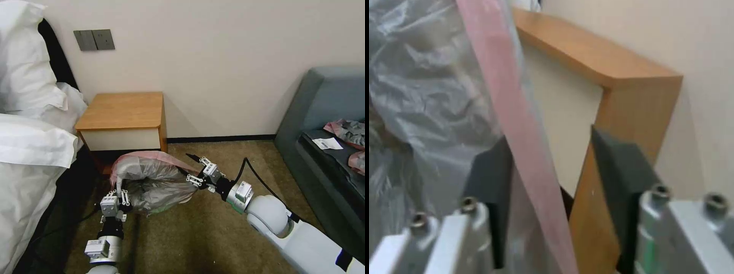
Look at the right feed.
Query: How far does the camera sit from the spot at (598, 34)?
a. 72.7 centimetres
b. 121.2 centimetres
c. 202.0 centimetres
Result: a
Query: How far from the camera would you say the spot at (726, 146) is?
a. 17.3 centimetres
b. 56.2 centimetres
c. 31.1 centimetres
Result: b
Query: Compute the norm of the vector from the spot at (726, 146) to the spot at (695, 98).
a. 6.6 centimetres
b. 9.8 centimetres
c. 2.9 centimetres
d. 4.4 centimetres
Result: b
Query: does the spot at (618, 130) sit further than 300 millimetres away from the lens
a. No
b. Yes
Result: b
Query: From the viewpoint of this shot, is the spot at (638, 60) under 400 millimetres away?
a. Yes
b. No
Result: b
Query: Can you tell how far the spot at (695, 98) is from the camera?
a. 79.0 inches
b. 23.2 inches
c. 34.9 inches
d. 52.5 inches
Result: b
